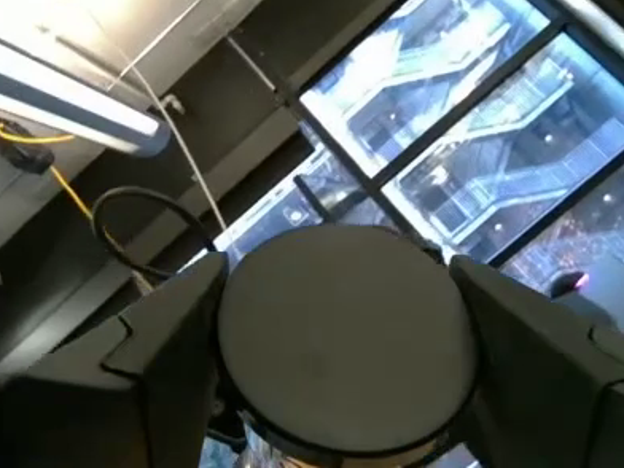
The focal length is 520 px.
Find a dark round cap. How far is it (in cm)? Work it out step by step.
Position in the image: (344, 333)
Edges: (224, 361), (469, 320)
Apparent size = √((469 − 224)² + (361 − 320)²) = 248 px
Actual size ≈ 4.3 cm
Depth = focal length × actual size ÷ apparent size = 520 × 4.3 ÷ 248 = 9.0 cm
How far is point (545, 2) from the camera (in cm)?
306.4
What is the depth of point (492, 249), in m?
3.031
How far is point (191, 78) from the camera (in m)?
3.069
